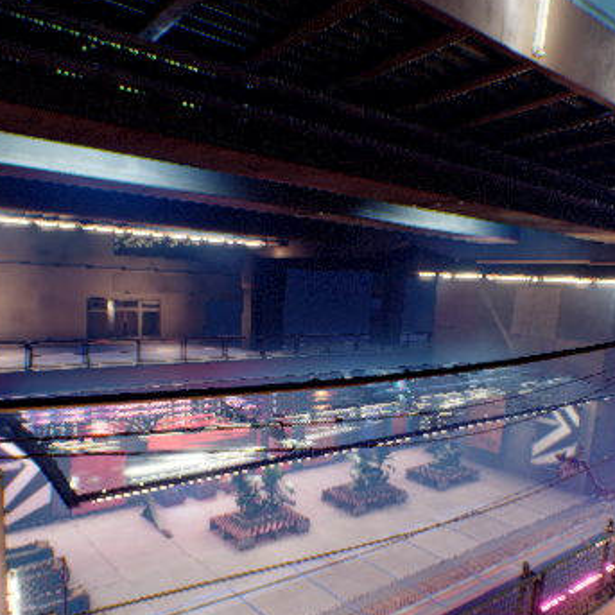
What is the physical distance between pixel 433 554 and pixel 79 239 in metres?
35.8

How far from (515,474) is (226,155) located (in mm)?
32649

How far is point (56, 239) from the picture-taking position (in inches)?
1768

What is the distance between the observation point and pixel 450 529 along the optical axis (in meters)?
27.1

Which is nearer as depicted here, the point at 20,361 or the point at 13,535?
the point at 13,535

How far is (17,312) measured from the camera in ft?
142

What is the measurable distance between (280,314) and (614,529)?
121 ft

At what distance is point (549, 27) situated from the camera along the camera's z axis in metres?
10.1

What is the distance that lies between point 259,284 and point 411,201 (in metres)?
28.7

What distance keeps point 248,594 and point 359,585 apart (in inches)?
174

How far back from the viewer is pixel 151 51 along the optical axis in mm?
9044

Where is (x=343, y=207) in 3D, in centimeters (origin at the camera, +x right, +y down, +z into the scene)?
(116, -310, 1945)

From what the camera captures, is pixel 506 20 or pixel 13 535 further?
pixel 13 535

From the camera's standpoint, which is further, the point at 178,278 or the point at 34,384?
the point at 178,278

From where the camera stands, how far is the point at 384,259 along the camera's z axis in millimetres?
34188

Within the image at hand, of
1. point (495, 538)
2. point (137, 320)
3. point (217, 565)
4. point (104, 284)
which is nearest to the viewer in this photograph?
point (217, 565)

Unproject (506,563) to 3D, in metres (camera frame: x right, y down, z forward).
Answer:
(8.75, 11.34, 23.87)

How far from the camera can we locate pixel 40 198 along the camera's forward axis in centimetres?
2401

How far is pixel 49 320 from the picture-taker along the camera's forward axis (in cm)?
4469

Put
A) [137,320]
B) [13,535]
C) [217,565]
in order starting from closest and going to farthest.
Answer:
1. [217,565]
2. [13,535]
3. [137,320]

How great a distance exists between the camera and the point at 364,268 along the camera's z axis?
35409mm

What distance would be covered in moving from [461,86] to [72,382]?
2130 centimetres

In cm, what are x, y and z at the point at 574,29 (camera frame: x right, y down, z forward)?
(451, -457, 1056)
